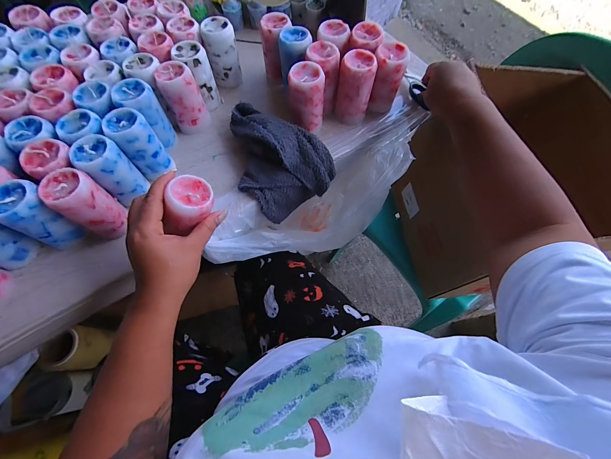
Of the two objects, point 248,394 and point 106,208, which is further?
point 106,208

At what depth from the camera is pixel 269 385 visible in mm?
250

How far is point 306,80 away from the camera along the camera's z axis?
15.38 inches

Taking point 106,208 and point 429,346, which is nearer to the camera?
point 429,346

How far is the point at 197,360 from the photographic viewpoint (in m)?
0.502

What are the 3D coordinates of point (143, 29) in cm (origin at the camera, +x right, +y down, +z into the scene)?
(-25.1, -31.0, 43.9)

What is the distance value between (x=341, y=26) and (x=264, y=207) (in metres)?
0.304

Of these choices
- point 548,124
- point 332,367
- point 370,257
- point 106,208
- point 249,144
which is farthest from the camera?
point 370,257

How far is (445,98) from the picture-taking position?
0.368 meters

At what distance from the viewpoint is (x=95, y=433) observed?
0.247 meters

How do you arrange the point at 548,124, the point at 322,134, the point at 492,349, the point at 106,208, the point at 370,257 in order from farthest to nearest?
the point at 370,257
the point at 548,124
the point at 322,134
the point at 106,208
the point at 492,349

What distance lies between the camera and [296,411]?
21.7 centimetres

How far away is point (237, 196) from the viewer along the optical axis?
40.9 centimetres

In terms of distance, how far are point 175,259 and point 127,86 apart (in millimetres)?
262

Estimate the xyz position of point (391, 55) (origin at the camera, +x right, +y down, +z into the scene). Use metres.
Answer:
(0.125, -0.253, 0.411)

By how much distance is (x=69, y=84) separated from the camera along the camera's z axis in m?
0.394

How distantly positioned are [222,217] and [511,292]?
0.299 m

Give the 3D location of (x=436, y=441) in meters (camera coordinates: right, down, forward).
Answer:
(0.059, 0.095, 0.128)

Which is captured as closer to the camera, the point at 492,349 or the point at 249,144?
the point at 492,349

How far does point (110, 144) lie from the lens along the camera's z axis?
0.336m

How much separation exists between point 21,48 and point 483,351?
685mm

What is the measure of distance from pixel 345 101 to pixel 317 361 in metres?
0.372

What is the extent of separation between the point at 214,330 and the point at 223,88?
81.2 cm
